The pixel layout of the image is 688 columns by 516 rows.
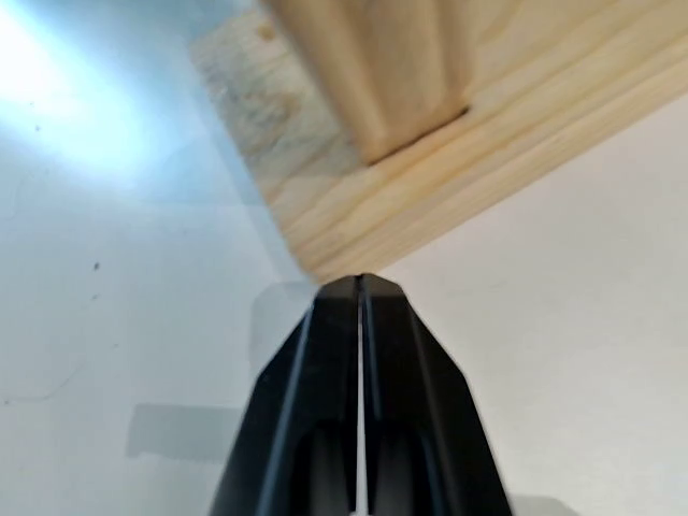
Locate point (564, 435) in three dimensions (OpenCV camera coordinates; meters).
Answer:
(0.059, 0.045, 0.089)

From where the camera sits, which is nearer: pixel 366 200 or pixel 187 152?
pixel 366 200

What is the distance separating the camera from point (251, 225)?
0.126 meters

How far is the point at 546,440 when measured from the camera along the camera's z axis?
89mm

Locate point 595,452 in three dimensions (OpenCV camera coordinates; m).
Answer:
(0.065, 0.048, 0.087)

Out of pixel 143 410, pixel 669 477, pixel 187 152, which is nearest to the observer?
pixel 669 477

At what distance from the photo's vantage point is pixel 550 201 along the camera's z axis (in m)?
0.113

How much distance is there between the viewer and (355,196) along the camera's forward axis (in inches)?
4.19

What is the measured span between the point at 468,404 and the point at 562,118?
0.344 feet

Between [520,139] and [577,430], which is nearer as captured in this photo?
[577,430]

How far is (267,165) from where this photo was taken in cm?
11.8

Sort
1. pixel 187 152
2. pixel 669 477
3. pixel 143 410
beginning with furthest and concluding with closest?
pixel 187 152 > pixel 143 410 > pixel 669 477

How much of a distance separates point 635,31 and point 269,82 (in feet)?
0.451

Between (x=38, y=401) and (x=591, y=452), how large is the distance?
0.178m

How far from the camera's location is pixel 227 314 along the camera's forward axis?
116 mm

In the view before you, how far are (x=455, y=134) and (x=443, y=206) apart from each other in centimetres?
2.5

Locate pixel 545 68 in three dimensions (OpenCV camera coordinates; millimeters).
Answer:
(67, -70, 112)

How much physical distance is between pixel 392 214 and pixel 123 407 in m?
0.110

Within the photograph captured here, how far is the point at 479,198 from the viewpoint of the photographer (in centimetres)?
11.2

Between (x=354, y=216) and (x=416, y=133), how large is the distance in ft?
0.113

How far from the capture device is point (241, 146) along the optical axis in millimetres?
124

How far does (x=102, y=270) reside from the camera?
0.131m

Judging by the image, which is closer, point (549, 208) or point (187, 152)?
point (549, 208)
